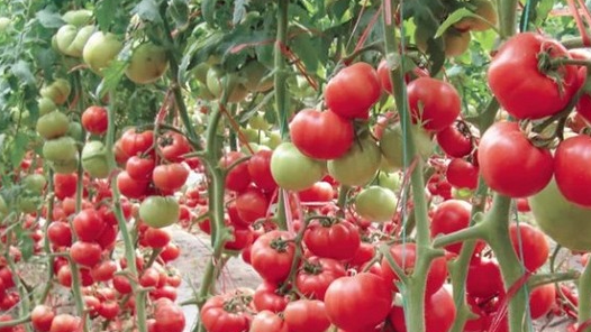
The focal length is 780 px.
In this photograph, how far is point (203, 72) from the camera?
1707 millimetres

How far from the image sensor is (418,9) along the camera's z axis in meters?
1.07

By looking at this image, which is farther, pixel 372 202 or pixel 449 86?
pixel 372 202

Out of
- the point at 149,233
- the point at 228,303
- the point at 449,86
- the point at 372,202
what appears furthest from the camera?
the point at 149,233

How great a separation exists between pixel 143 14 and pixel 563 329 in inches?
156

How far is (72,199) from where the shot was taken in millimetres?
3035

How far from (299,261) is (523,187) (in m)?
0.68

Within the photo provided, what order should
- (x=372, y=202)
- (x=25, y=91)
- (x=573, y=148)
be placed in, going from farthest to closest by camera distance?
(x=25, y=91) > (x=372, y=202) > (x=573, y=148)

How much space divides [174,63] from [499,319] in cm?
117

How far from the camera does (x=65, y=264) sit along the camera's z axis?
132 inches

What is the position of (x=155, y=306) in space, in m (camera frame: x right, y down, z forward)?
(-0.48, 0.49, 2.73)

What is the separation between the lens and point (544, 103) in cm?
60

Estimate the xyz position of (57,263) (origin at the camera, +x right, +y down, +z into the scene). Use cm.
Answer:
(-109, 45, 369)

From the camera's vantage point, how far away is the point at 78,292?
9.72 ft

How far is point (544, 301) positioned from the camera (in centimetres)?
102

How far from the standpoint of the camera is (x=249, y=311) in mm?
1664

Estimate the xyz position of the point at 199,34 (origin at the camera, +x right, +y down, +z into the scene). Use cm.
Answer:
(-26, -35, 212)

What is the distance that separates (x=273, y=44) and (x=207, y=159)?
1.31 ft

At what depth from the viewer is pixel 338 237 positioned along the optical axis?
1.18 meters

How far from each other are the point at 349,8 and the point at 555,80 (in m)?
0.83

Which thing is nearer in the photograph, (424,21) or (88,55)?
(424,21)

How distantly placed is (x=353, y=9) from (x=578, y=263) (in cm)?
546

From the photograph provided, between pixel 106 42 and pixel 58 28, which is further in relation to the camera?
pixel 58 28
